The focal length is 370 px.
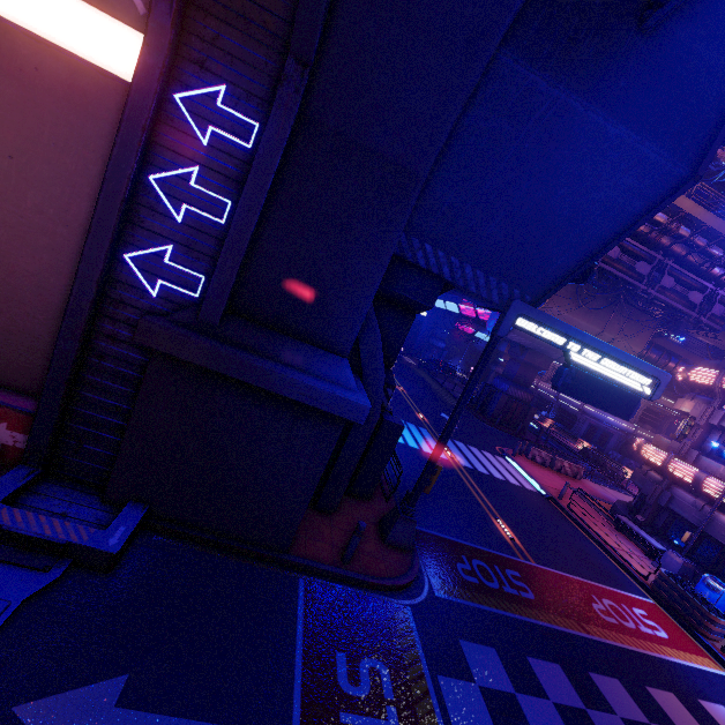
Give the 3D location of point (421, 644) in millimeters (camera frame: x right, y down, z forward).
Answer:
(1225, 5834, 7682)

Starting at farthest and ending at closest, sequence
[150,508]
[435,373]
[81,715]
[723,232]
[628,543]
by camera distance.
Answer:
[435,373] > [723,232] > [628,543] > [150,508] > [81,715]

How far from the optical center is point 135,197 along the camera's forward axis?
6478mm

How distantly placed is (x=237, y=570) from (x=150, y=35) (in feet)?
31.3

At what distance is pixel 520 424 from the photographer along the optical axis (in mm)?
33163

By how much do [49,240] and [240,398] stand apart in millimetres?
4643

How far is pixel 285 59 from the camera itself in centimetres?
611

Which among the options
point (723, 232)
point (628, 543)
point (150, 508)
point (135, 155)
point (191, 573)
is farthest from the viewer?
point (723, 232)

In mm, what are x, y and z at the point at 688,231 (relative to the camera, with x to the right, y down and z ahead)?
(21561, -8670, 24529)

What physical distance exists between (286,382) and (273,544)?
3789mm

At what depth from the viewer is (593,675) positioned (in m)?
8.96

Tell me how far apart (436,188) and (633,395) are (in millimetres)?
7737

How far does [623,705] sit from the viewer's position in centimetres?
847

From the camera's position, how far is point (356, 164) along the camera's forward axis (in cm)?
686

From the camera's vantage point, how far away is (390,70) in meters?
6.12

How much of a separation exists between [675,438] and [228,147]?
24359mm

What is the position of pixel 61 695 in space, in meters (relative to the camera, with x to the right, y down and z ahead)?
(-3.77, 4.18, 4.63)

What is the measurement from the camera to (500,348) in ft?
208

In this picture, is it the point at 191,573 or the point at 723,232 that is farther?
the point at 723,232

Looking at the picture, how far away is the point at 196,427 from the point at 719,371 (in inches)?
911

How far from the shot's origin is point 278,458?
7607mm

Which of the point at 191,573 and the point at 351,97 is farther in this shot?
the point at 191,573

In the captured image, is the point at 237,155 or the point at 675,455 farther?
the point at 675,455
